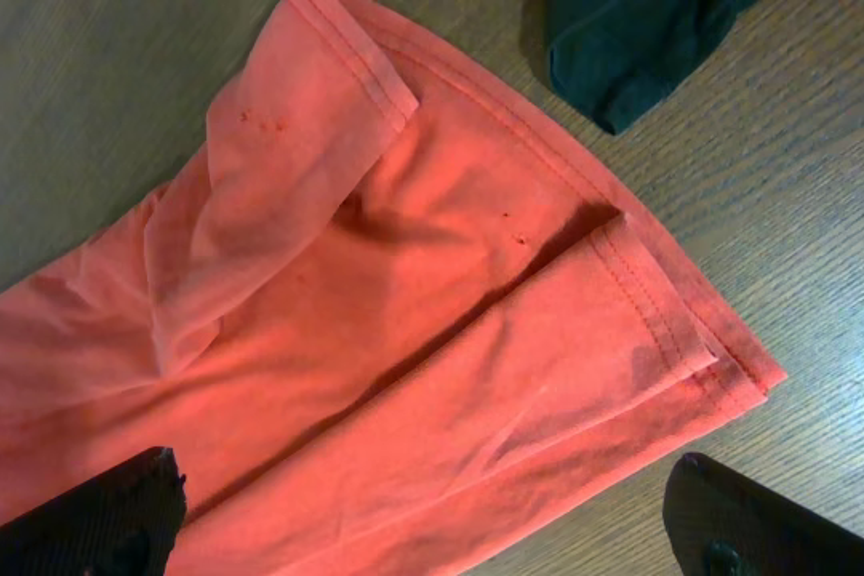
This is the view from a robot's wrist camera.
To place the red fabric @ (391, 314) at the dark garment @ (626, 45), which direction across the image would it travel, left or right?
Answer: right
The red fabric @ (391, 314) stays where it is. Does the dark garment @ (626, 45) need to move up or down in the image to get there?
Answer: down
